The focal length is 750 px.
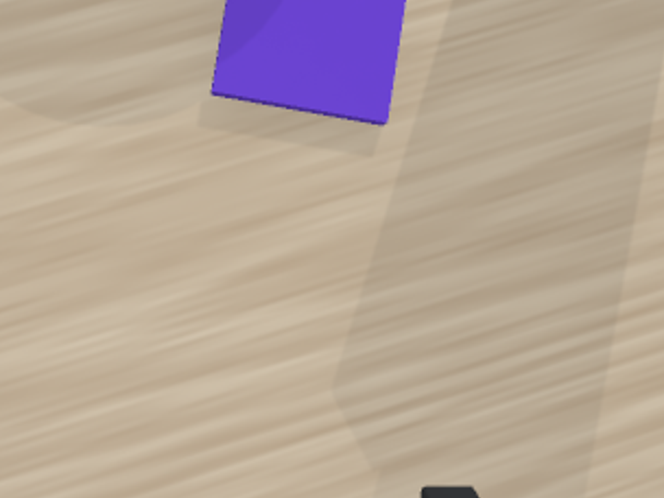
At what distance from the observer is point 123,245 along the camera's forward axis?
260 mm

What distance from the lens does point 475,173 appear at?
0.293 m

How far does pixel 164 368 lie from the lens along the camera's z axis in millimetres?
261

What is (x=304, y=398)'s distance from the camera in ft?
0.896

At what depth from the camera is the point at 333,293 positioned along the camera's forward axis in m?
0.278

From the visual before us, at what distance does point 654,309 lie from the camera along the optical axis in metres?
0.307

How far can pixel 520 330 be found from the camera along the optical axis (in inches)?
11.58

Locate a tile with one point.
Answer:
(313, 22)
